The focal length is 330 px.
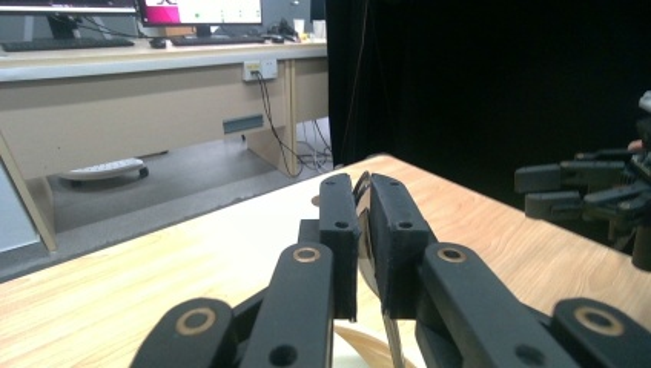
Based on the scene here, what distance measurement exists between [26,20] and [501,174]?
228.1cm

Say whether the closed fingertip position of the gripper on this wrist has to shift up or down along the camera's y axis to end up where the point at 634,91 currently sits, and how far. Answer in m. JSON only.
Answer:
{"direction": "up", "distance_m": 0.276}

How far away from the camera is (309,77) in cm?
174.7

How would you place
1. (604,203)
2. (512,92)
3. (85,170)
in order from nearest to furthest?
(604,203) → (512,92) → (85,170)

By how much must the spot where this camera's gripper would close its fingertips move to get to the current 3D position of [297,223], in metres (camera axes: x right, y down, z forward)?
(-0.056, 0.055, 0.425)

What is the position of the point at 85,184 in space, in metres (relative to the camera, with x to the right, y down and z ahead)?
(-1.317, 0.003, 1.809)

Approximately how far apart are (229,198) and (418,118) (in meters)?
1.02

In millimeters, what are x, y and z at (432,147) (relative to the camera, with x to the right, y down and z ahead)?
(503, -172, 1577)

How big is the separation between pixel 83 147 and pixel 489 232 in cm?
143.2

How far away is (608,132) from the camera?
3.368ft

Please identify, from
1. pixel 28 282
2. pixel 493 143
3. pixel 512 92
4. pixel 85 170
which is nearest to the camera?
pixel 28 282

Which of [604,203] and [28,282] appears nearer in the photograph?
[604,203]

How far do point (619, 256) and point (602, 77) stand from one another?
78.9cm

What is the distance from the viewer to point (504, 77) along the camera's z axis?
1227mm

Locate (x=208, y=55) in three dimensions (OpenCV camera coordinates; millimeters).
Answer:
(-498, -543, 1402)

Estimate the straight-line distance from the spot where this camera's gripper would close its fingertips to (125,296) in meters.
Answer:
0.40

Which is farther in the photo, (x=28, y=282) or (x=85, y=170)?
(x=85, y=170)

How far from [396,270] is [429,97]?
1556 mm

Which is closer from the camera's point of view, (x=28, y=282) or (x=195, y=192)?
(x=28, y=282)

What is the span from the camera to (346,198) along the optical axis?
0.309 ft

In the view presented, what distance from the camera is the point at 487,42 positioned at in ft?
4.06

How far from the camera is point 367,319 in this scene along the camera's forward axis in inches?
14.91

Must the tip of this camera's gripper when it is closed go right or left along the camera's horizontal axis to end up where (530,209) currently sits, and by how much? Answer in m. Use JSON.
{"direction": "right", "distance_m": 0.176}

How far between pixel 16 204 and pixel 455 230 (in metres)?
1.50

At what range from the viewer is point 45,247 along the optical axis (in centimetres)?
132.4

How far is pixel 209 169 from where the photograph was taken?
6.554ft

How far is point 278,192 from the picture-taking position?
2.051 ft
